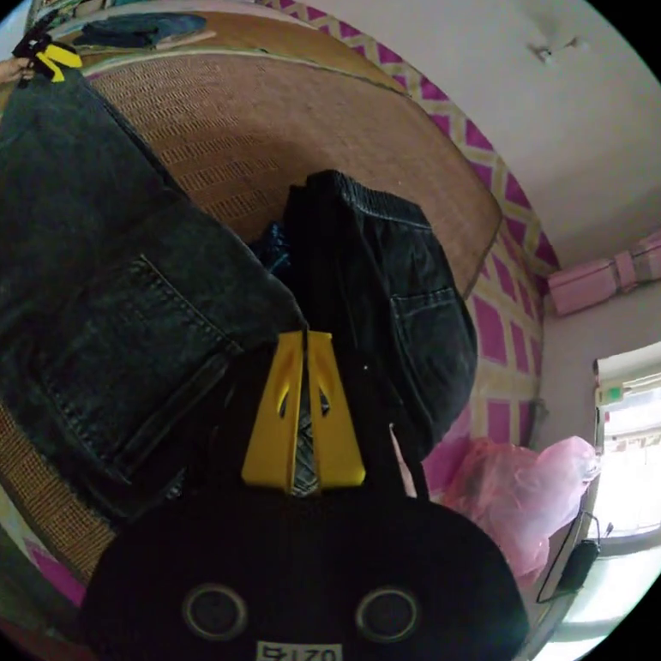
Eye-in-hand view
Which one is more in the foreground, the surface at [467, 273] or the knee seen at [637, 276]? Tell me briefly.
I can't tell, because I don't see any knee.
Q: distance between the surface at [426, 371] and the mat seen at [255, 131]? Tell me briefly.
~0.445 m
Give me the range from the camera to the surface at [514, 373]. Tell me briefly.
It's roughly 0.626 m from the lens.
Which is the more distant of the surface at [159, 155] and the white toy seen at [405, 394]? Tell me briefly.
There isn't a white toy in this view.
